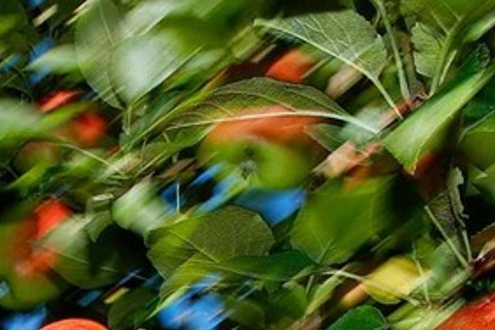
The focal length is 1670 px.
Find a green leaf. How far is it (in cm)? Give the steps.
Location: (255, 99)
Opposite edges: (167, 125), (332, 99)
Span in the image = sqrt((332 - 167)**2 + (125 - 99)**2) = 167 px
Actual span ~ 6.6 cm
Depth = focal length * actual span / span in the image = 1670 * 6.6 / 167 = 66.0 cm
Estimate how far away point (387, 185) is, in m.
0.653
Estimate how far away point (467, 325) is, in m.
0.686
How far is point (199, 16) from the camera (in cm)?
64.0
